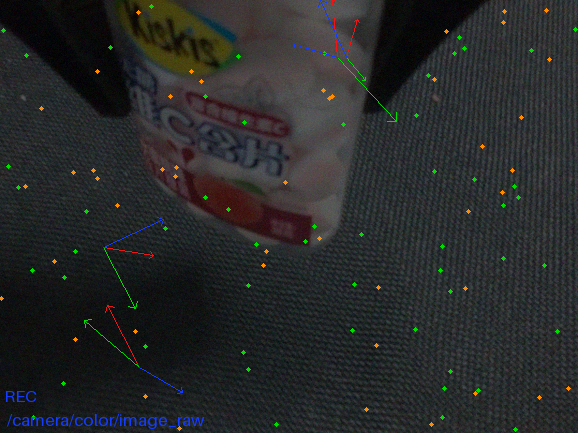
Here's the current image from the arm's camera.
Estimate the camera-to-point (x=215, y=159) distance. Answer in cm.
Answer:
10.3 cm
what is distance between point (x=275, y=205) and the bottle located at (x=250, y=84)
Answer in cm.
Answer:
2.4 cm
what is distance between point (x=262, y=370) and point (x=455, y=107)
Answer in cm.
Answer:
12.2 cm
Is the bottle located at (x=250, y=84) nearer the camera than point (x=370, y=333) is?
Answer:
yes
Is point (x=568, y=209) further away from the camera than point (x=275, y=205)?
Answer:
yes
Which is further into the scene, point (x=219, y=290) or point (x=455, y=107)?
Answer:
point (x=455, y=107)
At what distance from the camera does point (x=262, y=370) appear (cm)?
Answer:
18.8 cm
